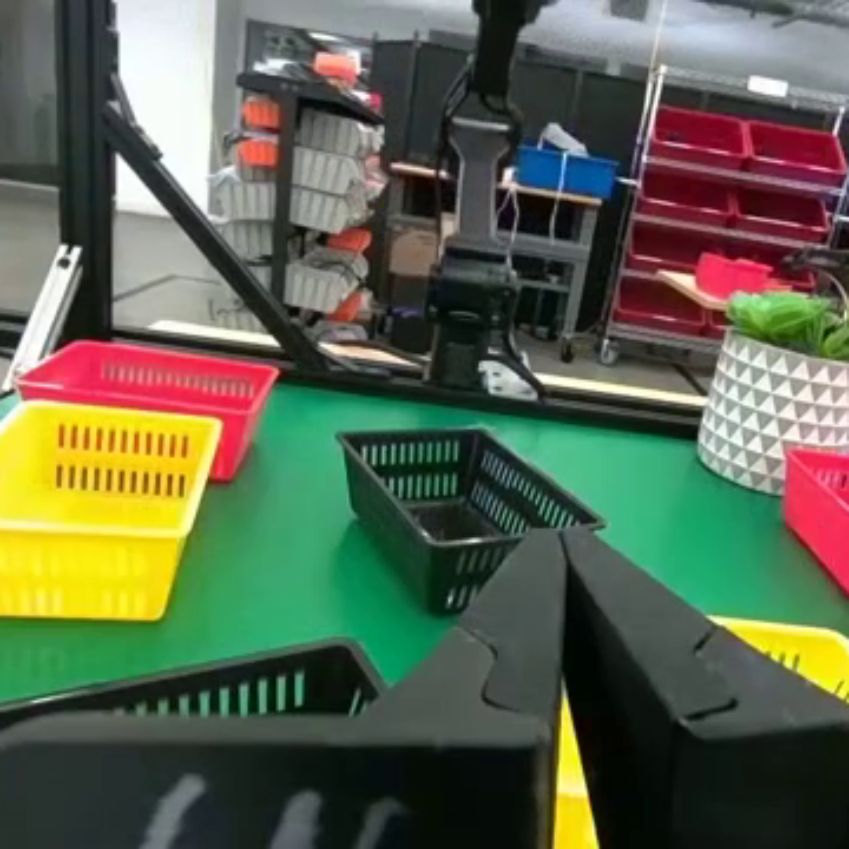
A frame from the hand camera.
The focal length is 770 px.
(1) What's the sideways correction so the jaws line up with the black basket located at (x=449, y=496)?
Options: left by 3 cm | right by 3 cm
Solution: left by 3 cm
(2) Give me the range from the camera to the black basket located at (x=449, y=496).
Options: 36 cm | 77 cm | 53 cm
Solution: 53 cm
